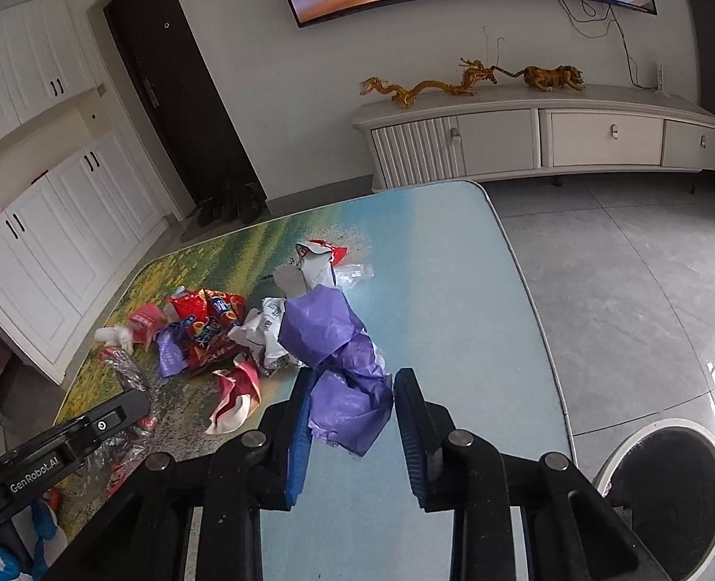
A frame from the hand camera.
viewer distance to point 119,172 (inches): 66.2
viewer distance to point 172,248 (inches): 71.9
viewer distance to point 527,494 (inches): 2.5
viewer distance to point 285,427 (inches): 3.3
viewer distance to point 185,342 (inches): 10.7
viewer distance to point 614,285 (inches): 27.5
